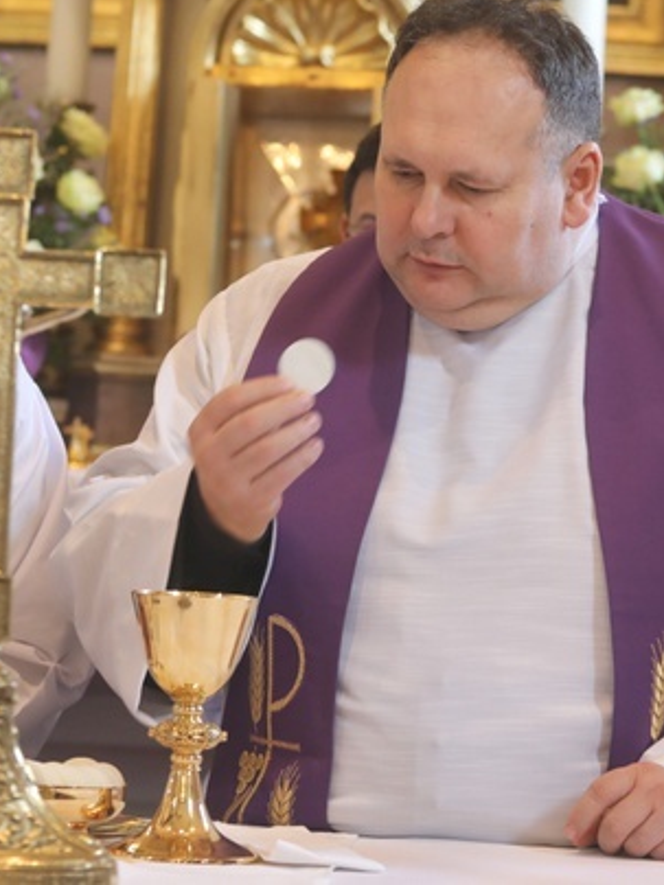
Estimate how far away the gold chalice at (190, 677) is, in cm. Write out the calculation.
Edges: (186, 592), (185, 864)
Real size ≈ 26.9 cm
Size in pixels = √((186 − 185)² + (864 − 592)²) = 272 px
Focal length ≈ 2350 px
Depth = focal length × real size / size in pixels = 2350 × 26.9 / 272 = 232.4 cm
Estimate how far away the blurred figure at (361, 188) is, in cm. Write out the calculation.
Edges: (369, 129), (362, 232)
Real size ≈ 20.6 cm
Size in pixels = √((369 − 362)² + (232 − 129)²) = 103 px
Depth = focal length × real size / size in pixels = 2350 × 20.6 / 103 = 470.0 cm
